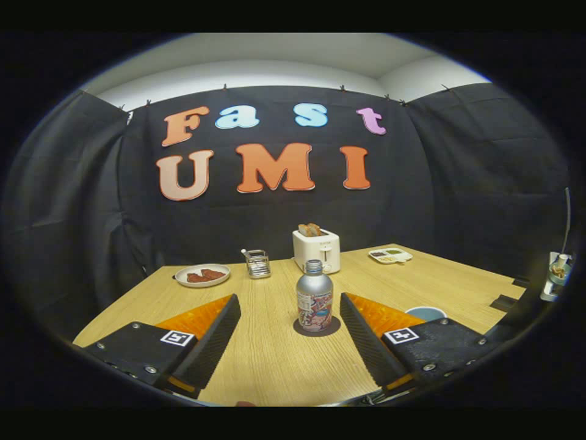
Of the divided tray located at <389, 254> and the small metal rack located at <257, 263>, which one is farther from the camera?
The more distant is the divided tray.
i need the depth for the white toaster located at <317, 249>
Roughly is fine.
Roughly 614 millimetres.
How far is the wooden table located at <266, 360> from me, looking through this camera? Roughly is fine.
The camera is 241 millimetres from the wooden table located at <266, 360>.
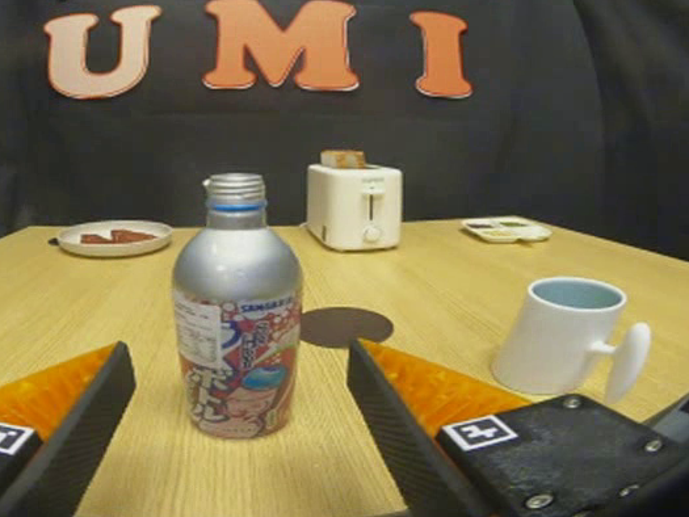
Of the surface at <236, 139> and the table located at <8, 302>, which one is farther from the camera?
The more distant is the surface at <236, 139>.
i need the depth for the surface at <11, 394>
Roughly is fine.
Roughly 87 millimetres.
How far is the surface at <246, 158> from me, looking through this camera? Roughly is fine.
The camera is 858 millimetres from the surface at <246, 158>.
